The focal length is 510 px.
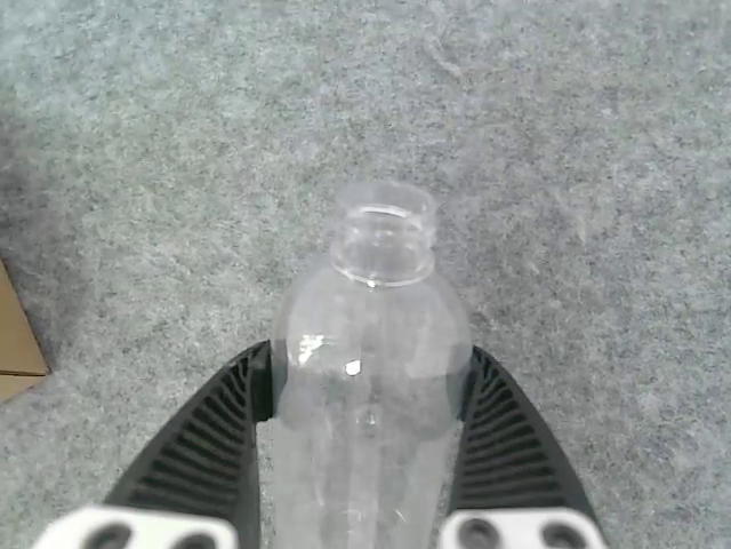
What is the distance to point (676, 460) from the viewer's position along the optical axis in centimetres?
20.4

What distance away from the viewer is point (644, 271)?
0.22 metres

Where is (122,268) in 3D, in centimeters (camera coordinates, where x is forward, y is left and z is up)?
(23.1, 11.3, 0.3)

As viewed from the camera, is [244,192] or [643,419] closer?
[643,419]

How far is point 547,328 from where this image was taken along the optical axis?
0.22 m

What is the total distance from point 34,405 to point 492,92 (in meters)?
0.25

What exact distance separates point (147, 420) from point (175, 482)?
14.6 centimetres

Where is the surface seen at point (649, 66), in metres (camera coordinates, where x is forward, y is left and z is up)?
(0.248, -0.131, 0.100)

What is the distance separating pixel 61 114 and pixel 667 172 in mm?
288

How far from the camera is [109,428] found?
214 millimetres

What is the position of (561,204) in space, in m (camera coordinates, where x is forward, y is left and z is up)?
(0.232, -0.083, 0.032)

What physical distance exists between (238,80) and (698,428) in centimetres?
25.6

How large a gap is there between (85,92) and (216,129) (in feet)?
0.23

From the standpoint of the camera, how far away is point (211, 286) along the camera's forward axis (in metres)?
0.23

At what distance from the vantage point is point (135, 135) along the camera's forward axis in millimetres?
247

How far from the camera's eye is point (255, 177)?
0.24 meters

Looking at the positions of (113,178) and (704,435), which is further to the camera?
(113,178)

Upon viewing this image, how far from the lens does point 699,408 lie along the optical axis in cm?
20.9

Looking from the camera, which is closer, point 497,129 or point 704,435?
point 704,435

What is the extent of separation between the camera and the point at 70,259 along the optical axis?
0.762 feet

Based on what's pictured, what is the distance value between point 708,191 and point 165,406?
255 millimetres
